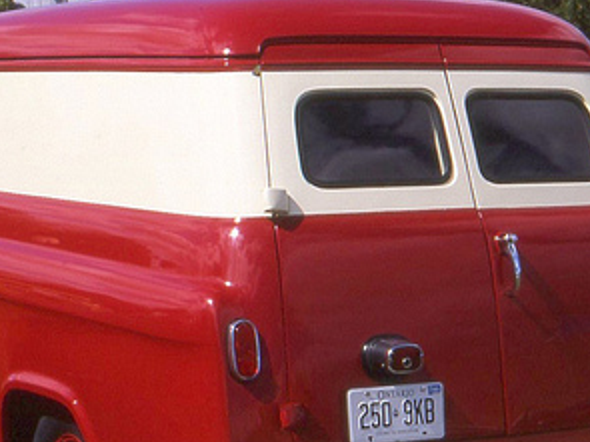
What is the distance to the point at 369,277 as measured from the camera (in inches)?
190

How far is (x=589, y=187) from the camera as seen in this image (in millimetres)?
5365

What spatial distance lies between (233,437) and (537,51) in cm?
179

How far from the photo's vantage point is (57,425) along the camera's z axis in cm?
556

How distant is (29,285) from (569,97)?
1.96 m

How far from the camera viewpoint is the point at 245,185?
190 inches

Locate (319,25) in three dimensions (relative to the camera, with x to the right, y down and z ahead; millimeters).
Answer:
(76, -620, 5100)

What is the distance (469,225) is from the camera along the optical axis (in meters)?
5.03

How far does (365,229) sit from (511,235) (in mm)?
498

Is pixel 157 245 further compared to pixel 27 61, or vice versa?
pixel 27 61

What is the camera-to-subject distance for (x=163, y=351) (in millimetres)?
4794

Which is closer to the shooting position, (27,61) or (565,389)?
(565,389)

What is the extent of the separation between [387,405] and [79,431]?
1187 millimetres

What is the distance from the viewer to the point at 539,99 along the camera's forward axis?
17.9 feet

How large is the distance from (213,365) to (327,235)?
1.76ft

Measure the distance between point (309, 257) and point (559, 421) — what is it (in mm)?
1001

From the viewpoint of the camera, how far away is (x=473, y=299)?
4.95 metres

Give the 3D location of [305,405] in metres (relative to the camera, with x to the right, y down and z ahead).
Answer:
(0.03, 0.54, 4.69)

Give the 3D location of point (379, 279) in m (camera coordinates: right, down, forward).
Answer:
(0.25, 0.18, 4.84)

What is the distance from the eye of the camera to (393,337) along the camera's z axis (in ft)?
15.8

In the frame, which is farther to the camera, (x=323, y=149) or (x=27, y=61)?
(x=27, y=61)
